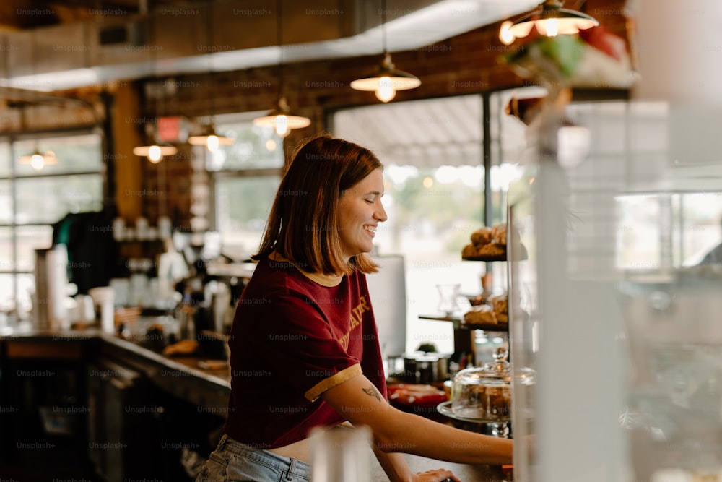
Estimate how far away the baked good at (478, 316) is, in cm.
246.3
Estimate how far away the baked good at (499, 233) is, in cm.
250.4
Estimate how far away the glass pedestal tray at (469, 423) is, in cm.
207.2
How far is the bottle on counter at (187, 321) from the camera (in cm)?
419.1
